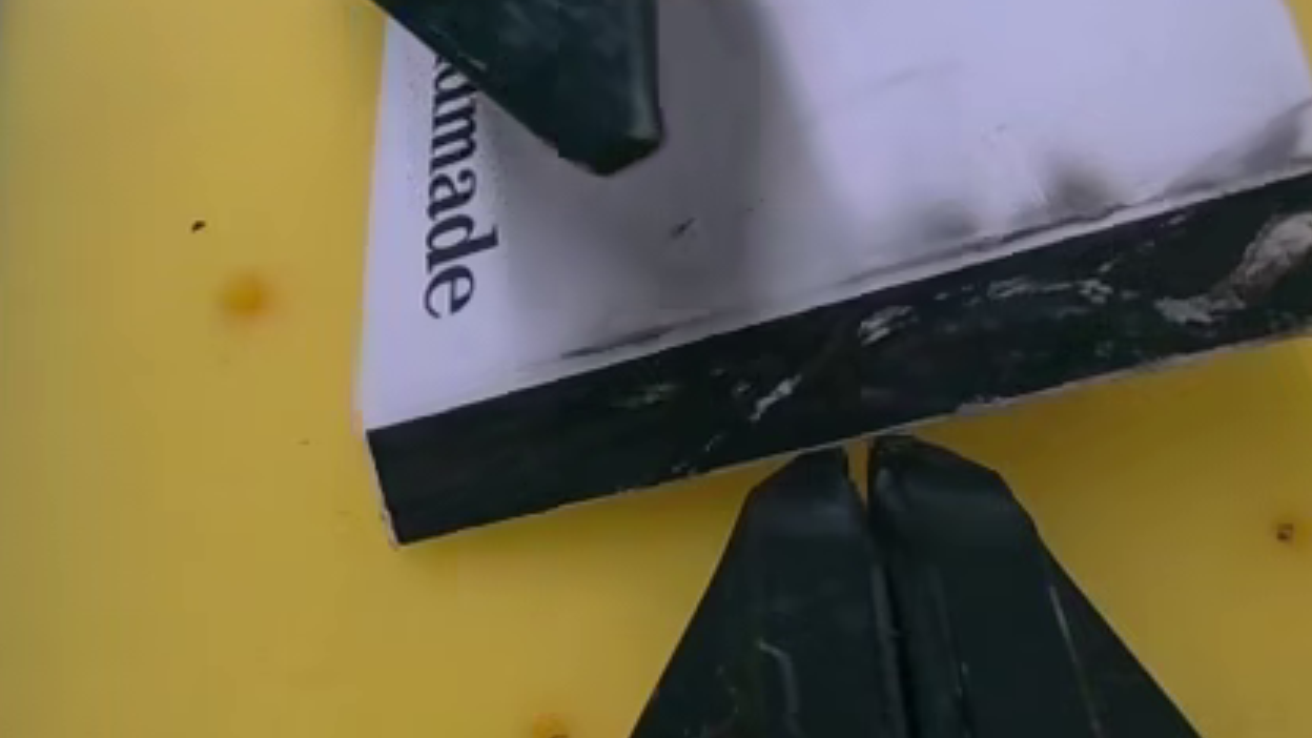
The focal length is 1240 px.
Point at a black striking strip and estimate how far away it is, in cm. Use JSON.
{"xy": [1259, 263], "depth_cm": 9.1}
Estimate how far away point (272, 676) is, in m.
0.11
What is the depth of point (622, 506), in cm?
11.4
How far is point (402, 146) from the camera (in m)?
0.12
